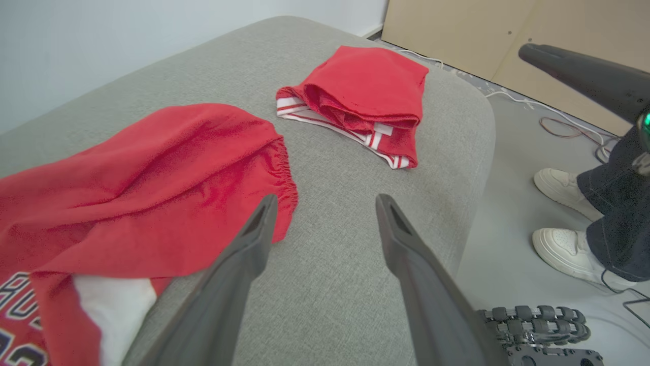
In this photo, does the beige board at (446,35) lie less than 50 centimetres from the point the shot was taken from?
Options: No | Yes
No
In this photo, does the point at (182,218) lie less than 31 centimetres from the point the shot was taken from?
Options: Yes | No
Yes
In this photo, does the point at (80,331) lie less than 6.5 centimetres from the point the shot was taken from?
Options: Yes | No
No
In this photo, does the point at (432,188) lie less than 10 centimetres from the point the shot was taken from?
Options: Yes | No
No
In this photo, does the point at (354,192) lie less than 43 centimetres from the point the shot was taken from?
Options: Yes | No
Yes
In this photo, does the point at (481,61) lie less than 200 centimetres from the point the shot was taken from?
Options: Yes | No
Yes
